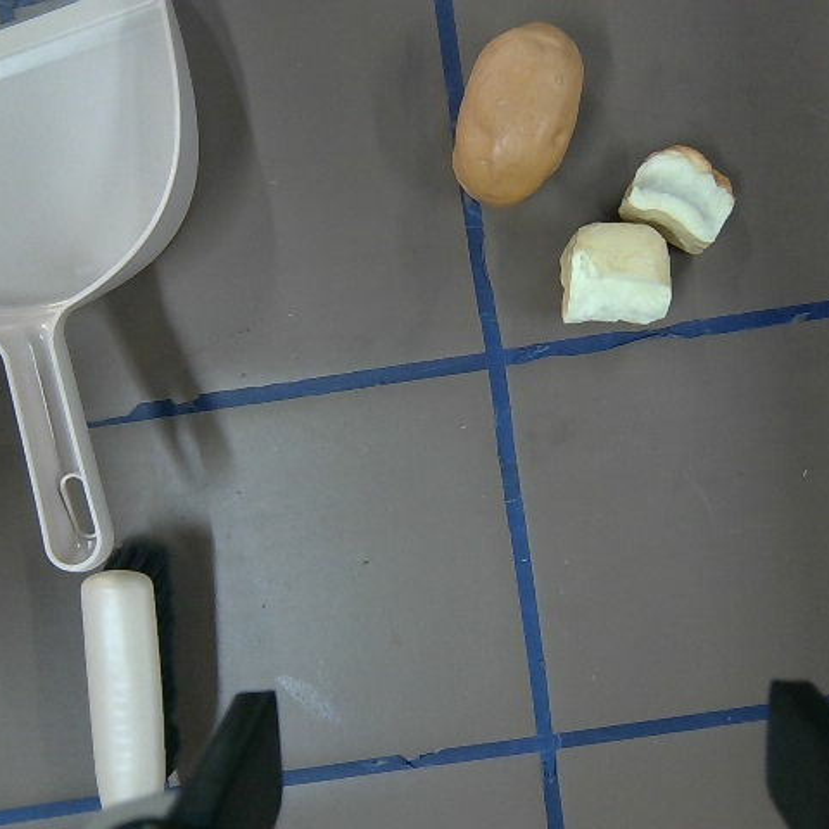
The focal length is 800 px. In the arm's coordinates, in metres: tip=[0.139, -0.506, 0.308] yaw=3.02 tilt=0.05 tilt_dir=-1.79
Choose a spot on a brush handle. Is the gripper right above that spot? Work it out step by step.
Brush handle: at (118, 596)
Going straight down, the gripper lands at: (477, 482)
Gap right in the image ~ -0.192 m
Gap up in the image ~ -0.049 m
Image right, in the arm's axes = (cos(yaw), sin(yaw)) = (cos(3.02), sin(3.02)) = (-0.993, 0.121)
Image up, in the arm's axes = (-sin(yaw), cos(yaw)) = (-0.121, -0.993)
Move = gap right * image right + gap up * image up = -0.192 * (-0.993, 0.121) + (-0.049) * (-0.121, -0.993) = (0.197, 0.025) m
New position = tip + move = (0.139, -0.506) + (0.197, 0.025) = (0.336, -0.481) m
Length of the move = sqrt(0.197**2 + 0.025**2) = 0.199 m
Lined up (within 0.02 m)? 0.199 >= 0.02, so no
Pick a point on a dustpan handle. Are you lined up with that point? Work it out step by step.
Dustpan handle: at (76, 525)
Going straight down, the gripper lands at: (477, 482)
Gap right in the image ~ -0.199 m
Gap up in the image ~ -0.005 m
Image right, in the arm's axes = (cos(yaw), sin(yaw)) = (cos(3.02), sin(3.02)) = (-0.993, 0.121)
Image up, in the arm's axes = (-sin(yaw), cos(yaw)) = (-0.121, -0.993)
Move = gap right * image right + gap up * image up = -0.199 * (-0.993, 0.121) + (-0.005) * (-0.121, -0.993) = (0.198, -0.019) m
New position = tip + move = (0.139, -0.506) + (0.198, -0.019) = (0.337, -0.525) m
Length of the move = sqrt(0.198**2 + (-0.019)**2) = 0.199 m
Lined up (within 0.02 m)? 0.199 >= 0.02, so no
